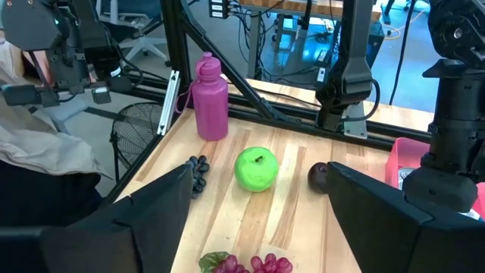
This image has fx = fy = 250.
For the green apple versus the green leaf in the camera frame, the vertical direction is up.
To avoid the green leaf, the gripper should sidestep right.
